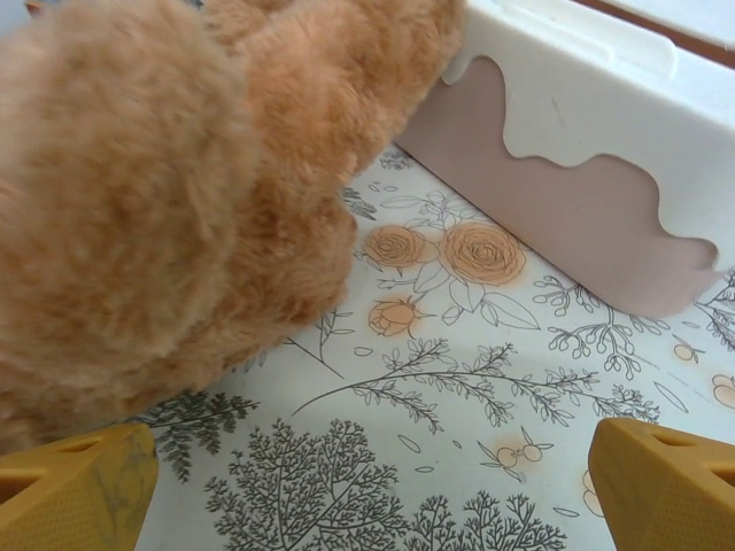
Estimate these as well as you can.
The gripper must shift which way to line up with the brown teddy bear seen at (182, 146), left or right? left
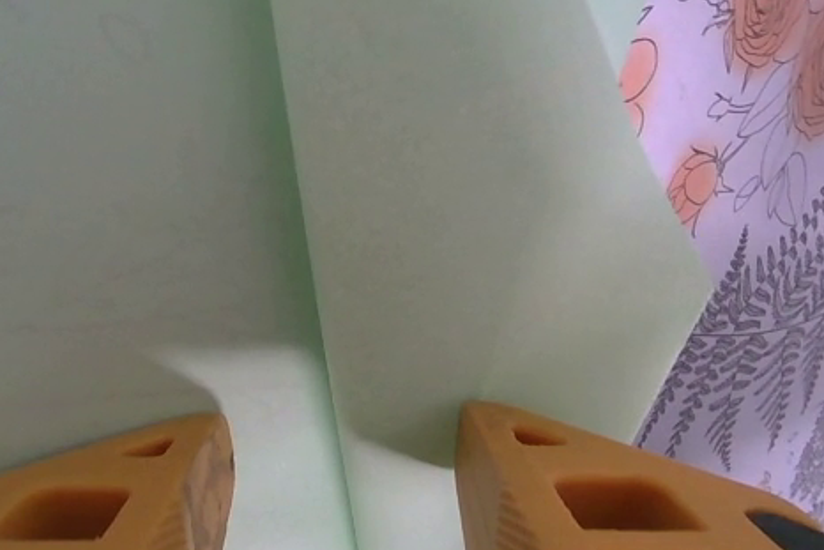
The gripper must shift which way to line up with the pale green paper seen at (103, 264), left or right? left
